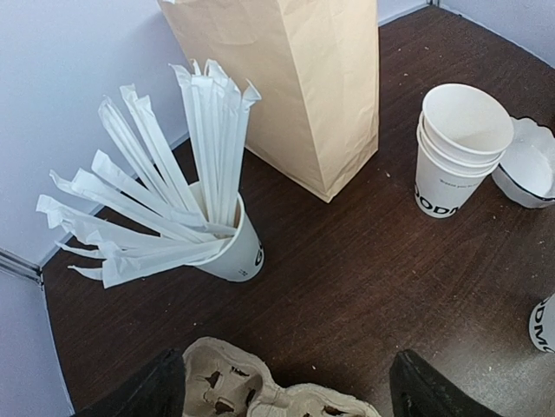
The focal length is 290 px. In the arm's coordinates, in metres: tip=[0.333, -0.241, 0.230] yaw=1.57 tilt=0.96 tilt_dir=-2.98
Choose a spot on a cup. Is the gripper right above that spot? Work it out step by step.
Cup: at (466, 123)
Where the gripper would land: (334, 366)
Error right in the image ≈ 0.163 m
Error up in the image ≈ 0.206 m
Image right, in the arm's axes = (cos(yaw), sin(yaw)) = (cos(1.57), sin(1.57)) = (0.001, 1.000)
Image up, in the arm's axes = (-sin(yaw), cos(yaw)) = (-1.000, 0.001)
Move = error right × image right + error up × image up = 0.163 × (0.001, 1.000) + 0.206 × (-1.000, 0.001) = (-0.206, 0.163) m
Target = tip + move = (0.333, -0.241) + (-0.206, 0.163) = (0.127, -0.078) m
Distance to move = √((-0.206)² + 0.163²) = 0.263 m
Lined up (within 0.02 m)? 0.263 ≥ 0.02, so no
